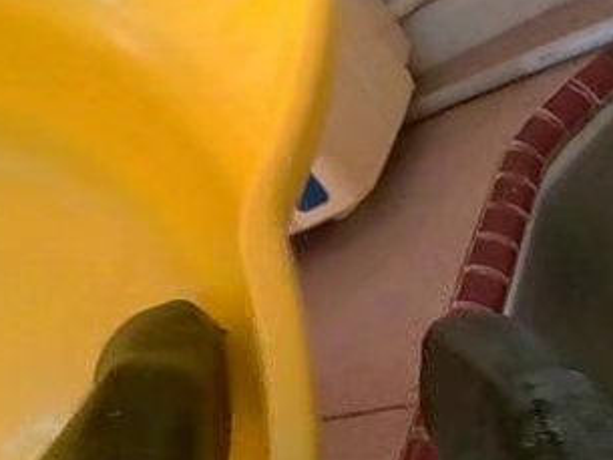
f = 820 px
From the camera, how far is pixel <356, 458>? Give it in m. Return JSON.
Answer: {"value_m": 0.267}
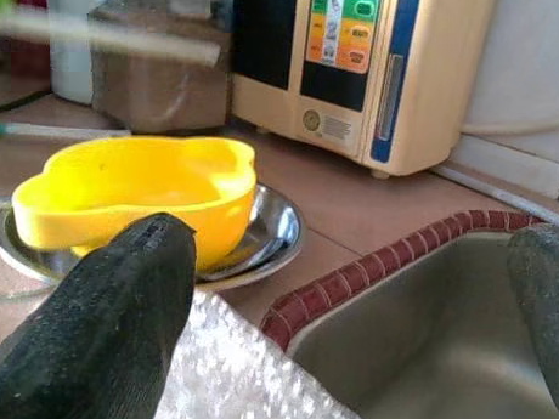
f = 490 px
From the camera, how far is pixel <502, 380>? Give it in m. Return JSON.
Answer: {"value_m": 0.419}
